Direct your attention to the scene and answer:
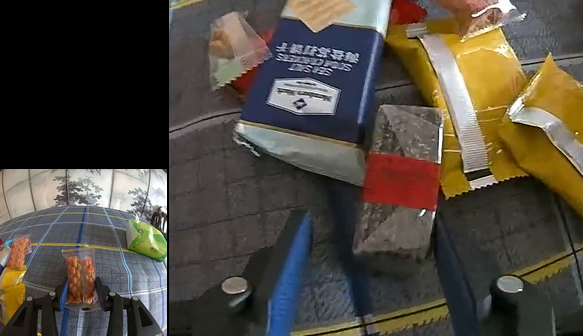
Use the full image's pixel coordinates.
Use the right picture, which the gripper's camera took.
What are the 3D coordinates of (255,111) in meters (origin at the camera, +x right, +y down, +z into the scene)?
(-0.051, -0.023, 0.138)

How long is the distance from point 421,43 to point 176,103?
0.137m

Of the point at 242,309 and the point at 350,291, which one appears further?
the point at 350,291

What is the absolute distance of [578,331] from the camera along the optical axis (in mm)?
65

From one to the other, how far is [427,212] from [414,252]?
0.047 ft

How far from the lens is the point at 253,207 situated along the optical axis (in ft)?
0.485

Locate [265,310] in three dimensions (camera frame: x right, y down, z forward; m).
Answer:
(-0.025, 0.032, 0.070)

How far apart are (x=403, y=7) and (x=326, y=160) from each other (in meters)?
0.105

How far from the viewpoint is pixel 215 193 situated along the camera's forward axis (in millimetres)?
149

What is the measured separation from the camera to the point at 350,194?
5.96 inches

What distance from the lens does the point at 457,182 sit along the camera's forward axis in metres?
0.139

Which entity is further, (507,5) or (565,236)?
(507,5)

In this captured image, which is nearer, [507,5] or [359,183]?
[359,183]

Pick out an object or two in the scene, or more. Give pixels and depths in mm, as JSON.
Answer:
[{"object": "dark bar", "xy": [401, 187], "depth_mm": 115}]

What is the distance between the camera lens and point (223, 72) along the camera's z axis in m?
0.144

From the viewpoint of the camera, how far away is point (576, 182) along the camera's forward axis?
133 millimetres

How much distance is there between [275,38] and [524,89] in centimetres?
12.0

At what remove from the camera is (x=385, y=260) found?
107 millimetres
